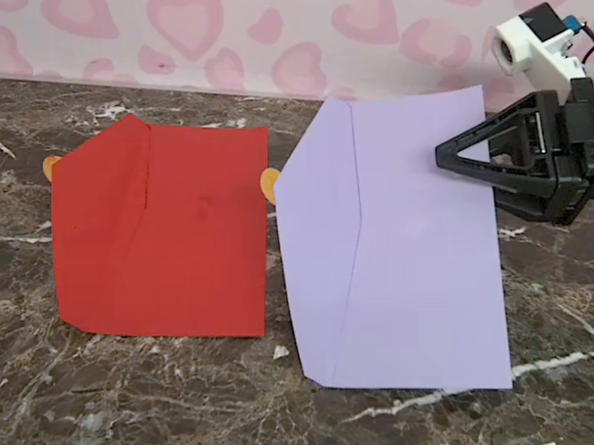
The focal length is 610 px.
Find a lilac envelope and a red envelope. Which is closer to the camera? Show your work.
Lilac envelope: at (387, 227), depth ≈ 41.2 cm
Red envelope: at (155, 204), depth ≈ 46.4 cm
Depths: 41.2 < 46.4
Closer: lilac envelope
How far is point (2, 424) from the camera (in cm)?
32.9
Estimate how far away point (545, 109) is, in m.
0.391
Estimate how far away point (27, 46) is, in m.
0.593
